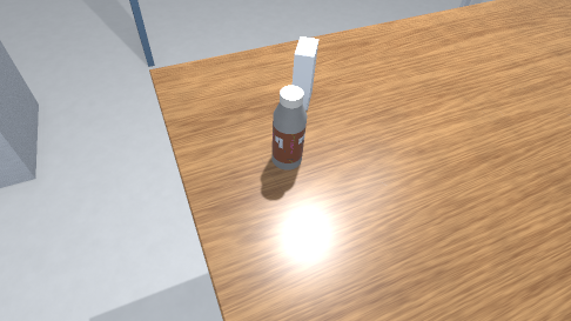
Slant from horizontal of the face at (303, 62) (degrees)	90
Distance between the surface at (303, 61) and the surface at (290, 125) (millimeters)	134
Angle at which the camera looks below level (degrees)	50
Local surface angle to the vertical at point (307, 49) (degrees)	88
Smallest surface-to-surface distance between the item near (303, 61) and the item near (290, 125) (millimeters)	90
